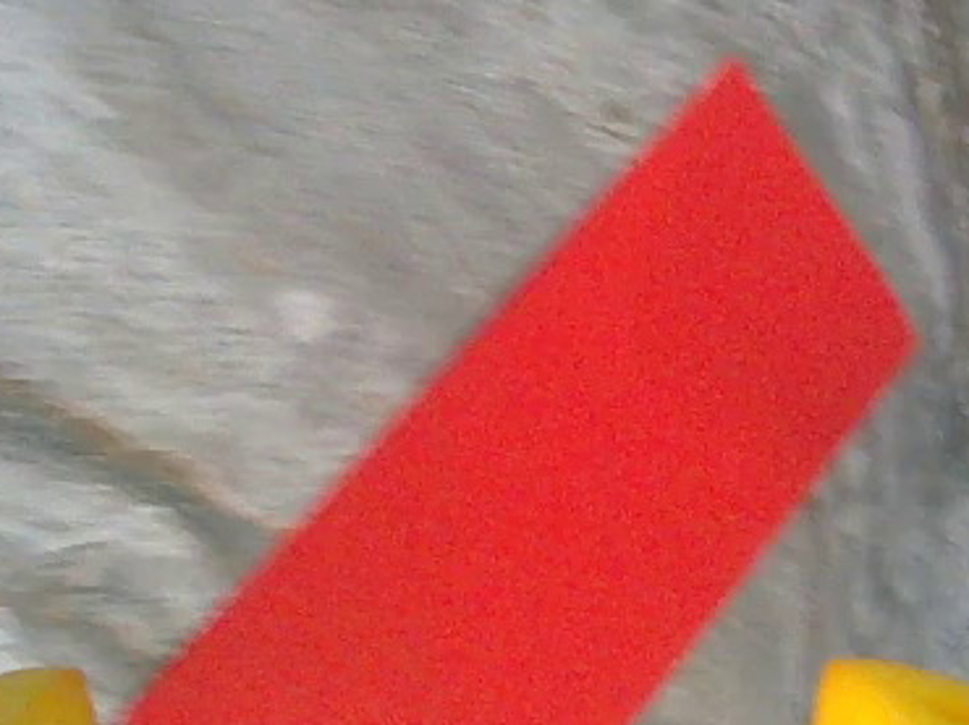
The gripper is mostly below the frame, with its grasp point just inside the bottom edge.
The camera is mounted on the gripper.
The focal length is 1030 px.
1. Tell the distance of the fingers tips to the red paper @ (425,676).
approx. 0.128 metres
